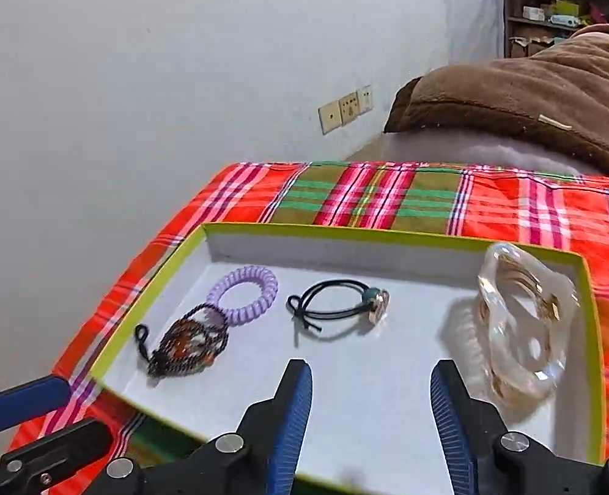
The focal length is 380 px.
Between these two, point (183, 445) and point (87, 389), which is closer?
point (183, 445)

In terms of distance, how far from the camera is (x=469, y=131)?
1.295 ft

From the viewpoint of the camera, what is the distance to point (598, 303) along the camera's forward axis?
182mm

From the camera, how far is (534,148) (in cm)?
34.7

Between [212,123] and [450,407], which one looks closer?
[450,407]

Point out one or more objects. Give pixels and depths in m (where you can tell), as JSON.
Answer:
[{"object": "tray", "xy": [589, 321], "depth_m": 0.147}, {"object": "clear clip", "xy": [523, 319]}]

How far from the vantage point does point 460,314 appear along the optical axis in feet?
0.680

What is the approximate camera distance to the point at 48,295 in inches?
29.41

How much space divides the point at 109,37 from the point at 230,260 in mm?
698

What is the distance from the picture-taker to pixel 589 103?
0.370 meters

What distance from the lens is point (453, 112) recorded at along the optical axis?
0.404 metres

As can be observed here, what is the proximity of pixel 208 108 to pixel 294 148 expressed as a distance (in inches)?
12.52

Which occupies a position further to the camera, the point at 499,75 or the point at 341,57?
the point at 341,57

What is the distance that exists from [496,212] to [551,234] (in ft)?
0.156

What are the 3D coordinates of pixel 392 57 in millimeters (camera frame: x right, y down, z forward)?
(300, -713, 1250)

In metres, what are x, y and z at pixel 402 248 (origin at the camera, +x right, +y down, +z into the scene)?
(0.062, 0.000, 0.234)

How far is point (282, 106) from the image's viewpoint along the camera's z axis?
103.4 centimetres

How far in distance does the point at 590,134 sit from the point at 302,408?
43.3 centimetres
